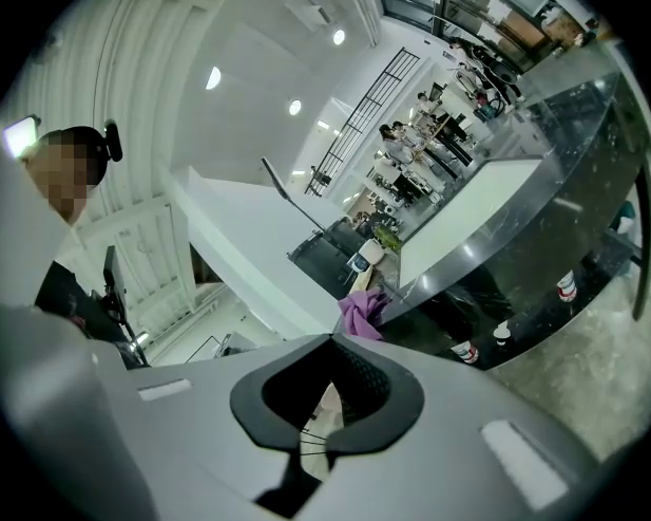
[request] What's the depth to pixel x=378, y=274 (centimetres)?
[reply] 56.0 cm
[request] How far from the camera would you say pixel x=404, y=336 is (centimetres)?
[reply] 28.8 cm
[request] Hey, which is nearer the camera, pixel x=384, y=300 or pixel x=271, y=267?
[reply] Pixel x=384, y=300
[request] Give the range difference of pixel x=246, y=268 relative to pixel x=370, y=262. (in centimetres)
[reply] 28.0 cm
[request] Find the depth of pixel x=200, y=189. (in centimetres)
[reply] 104.8 cm
